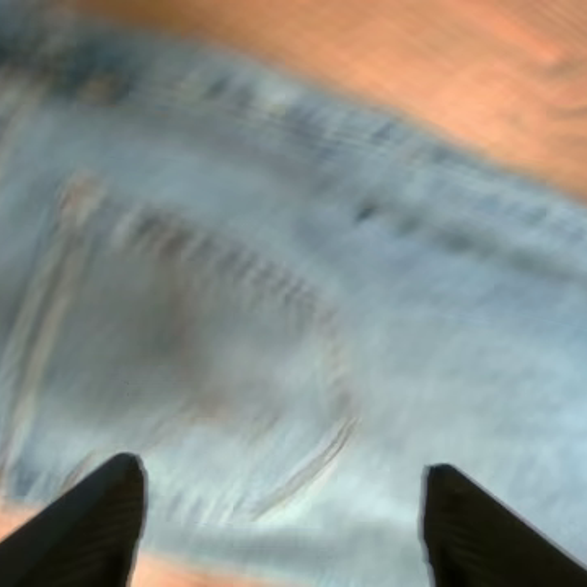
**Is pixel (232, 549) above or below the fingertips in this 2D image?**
below

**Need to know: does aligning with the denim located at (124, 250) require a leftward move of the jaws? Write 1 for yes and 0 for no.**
1

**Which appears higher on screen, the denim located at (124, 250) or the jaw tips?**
the denim located at (124, 250)

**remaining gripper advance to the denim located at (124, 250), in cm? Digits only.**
15.9

